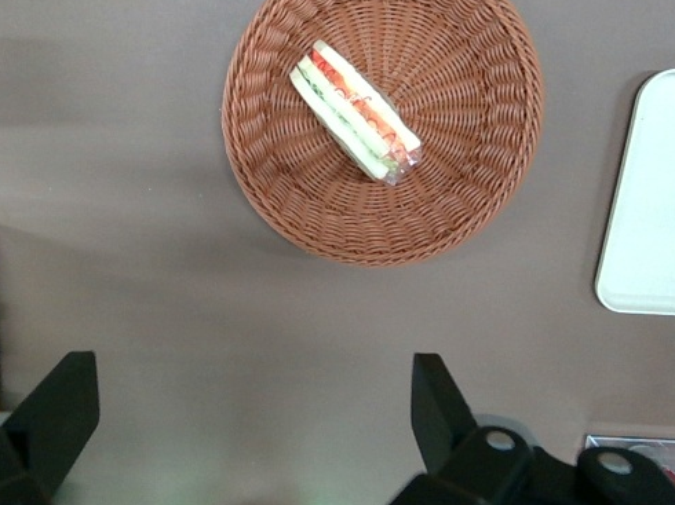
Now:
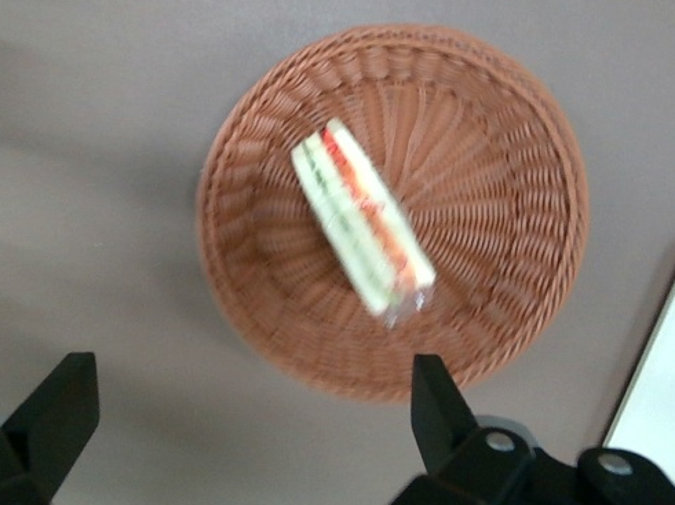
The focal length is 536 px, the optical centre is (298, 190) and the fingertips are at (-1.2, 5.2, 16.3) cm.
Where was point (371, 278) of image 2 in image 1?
[371, 153]
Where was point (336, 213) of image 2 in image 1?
[335, 112]
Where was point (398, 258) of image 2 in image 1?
[389, 133]
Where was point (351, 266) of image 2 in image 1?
[353, 147]
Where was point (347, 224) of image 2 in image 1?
[345, 118]
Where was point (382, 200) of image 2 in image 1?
[369, 94]
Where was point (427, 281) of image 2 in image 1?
[415, 146]
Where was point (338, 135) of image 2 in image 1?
[324, 52]
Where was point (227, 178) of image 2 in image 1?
[243, 107]
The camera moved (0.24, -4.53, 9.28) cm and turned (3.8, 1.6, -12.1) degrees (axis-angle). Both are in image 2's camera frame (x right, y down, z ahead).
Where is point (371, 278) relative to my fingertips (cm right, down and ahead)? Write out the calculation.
In image 1: (371, 153)
Lens distortion: small
Without the rotation = (371, 153) rotated by (-3.8, -1.6, 12.1) degrees = (358, 203)
Disparity in y = 203 - 278 = -75 px
Pixels from centre = 203 - 190 = 13 px
Depth = (focal length * move down - pixels from centre * move ahead) / disparity = (536 * (-4.53) - 13 * 9.28) / (-75) = (-2428.08 - 120.64) / (-75) = -2548.72 / (-75) = 34.0 cm
Right of the camera = (x - centre x) * depth / focal length = (371 - 298) * 34.0 / 536 = 4.6 cm
Down from the camera = (y - centre y) * depth / focal length = (278 - 190) * 34.0 / 536 = 5.6 cm
From the fingertips = (right, down, depth) - fingertips = (4.6, 5.6, 34.0) - (-1.2, 5.2, 16.3) = (5.8, 0.4, 17.7) cm
If I closed now, would that point be between the fingertips? no
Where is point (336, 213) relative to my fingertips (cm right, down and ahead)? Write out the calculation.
In image 1: (335, 112)
Lens distortion: small
Without the rotation = (335, 112) rotated by (-3.8, -1.6, 12.1) degrees = (332, 156)
Disparity in y = 156 - 213 = -57 px
Pixels from centre = 156 - 190 = -34 px
Depth = (focal length * move down - pixels from centre * move ahead) / disparity = (536 * (-4.53) - (-34) * 9.28) / (-57) = (-2428.08 - (-315.52)) / (-57) = -2112.56 / (-57) = 37.1 cm
Right of the camera = (x - centre x) * depth / focal length = (336 - 298) * 37.1 / 536 = 2.6 cm
Down from the camera = (y - centre y) * depth / focal length = (213 - 190) * 37.1 / 536 = 1.6 cm
From the fingertips = (right, down, depth) - fingertips = (2.6, 1.6, 37.1) - (-1.2, 5.2, 16.3) = (3.8, -3.6, 20.8) cm
If I closed now, would that point be between the fingertips? no
